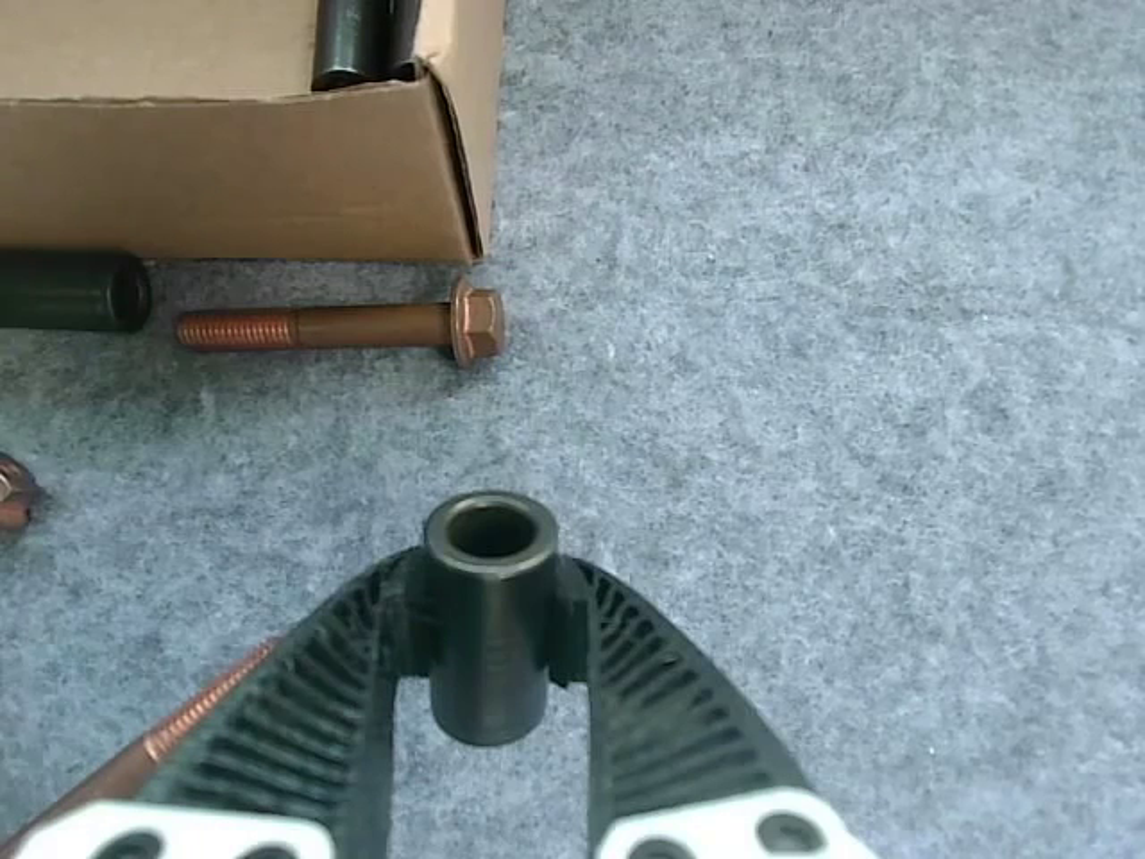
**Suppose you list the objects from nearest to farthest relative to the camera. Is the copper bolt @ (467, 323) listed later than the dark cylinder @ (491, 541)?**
yes

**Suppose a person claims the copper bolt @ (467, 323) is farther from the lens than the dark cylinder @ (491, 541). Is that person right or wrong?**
right

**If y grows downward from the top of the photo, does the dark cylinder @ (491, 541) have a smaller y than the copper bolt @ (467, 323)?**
no

